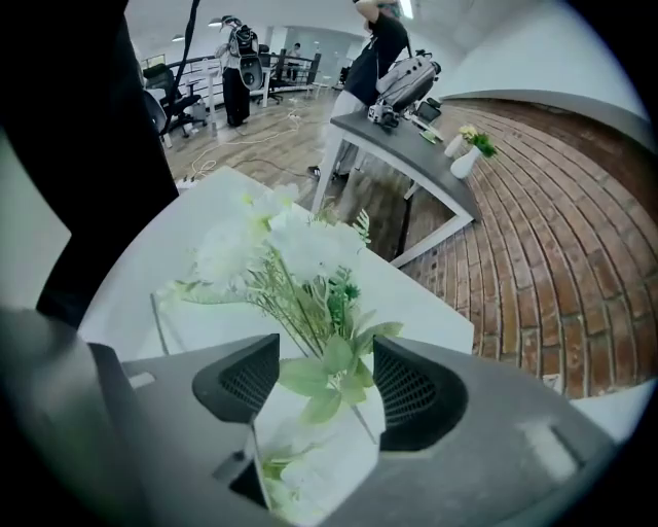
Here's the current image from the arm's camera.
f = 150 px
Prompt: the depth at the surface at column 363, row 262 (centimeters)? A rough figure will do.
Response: 32 centimeters

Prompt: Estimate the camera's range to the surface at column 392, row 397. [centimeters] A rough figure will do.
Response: 8 centimeters

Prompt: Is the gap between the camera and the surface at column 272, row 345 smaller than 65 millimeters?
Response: No

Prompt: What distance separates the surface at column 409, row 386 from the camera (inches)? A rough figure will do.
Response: 3 inches

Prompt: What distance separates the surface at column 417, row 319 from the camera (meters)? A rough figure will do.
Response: 0.28 meters

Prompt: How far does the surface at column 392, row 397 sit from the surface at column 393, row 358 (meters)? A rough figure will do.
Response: 0.04 meters

